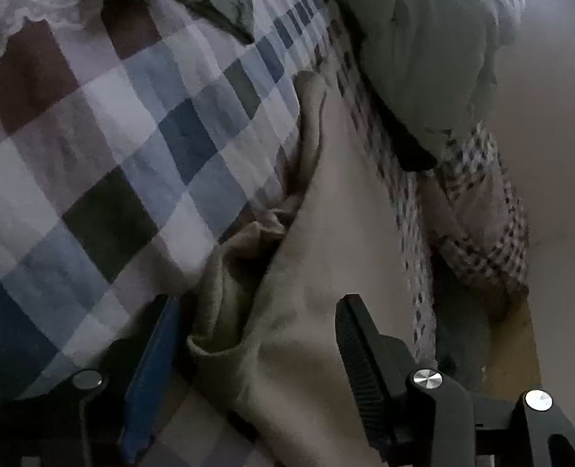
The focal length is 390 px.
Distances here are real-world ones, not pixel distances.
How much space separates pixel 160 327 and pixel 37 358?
1.37 inches

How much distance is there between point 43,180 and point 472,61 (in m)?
0.59

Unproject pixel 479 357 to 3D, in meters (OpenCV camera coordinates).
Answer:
(0.624, 0.406, 1.110)

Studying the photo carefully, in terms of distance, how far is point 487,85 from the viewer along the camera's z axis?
23.68 inches

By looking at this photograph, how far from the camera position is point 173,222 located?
124mm

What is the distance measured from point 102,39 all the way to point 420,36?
50.6cm

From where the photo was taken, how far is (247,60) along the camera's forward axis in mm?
176

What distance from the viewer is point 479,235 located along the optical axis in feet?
3.54

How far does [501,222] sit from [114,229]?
121.8 centimetres

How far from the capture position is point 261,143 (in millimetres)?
176

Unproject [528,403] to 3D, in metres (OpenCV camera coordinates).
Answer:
(0.054, 0.039, 0.069)

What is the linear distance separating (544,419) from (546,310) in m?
1.69

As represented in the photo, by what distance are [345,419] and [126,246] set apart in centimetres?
15.9

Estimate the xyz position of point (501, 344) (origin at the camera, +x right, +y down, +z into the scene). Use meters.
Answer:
(0.837, 0.440, 1.315)

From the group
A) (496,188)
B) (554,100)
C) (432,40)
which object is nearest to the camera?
(432,40)

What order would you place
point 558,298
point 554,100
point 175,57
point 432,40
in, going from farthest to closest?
point 558,298
point 554,100
point 432,40
point 175,57

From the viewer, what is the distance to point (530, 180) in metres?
1.43

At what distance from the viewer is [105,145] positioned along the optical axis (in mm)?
100

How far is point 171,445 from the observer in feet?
0.37

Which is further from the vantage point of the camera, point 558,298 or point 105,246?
point 558,298

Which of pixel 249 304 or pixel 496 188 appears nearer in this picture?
pixel 249 304

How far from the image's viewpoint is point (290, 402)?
0.16 meters

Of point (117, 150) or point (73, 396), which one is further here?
point (117, 150)
